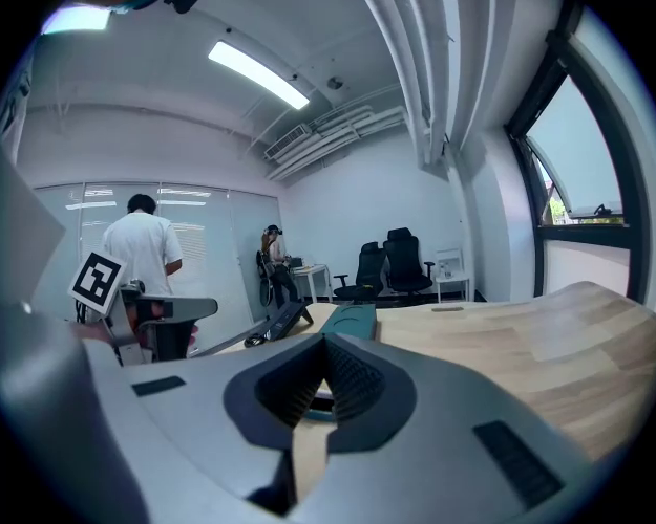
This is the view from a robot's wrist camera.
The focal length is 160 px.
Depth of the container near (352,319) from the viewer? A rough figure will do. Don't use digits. forty-eight centimetres
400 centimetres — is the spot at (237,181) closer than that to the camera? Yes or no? yes
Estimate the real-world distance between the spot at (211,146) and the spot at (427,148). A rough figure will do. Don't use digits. three hundred forty-one centimetres
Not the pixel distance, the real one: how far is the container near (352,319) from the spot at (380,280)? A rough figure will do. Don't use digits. one hundred sixty-seven centimetres
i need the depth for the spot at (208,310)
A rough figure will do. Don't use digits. seventeen centimetres
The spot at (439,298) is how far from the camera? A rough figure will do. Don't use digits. one hundred seventy-four centimetres
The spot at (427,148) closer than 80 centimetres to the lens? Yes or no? no
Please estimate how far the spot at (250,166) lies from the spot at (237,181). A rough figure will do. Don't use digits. fifty-one centimetres
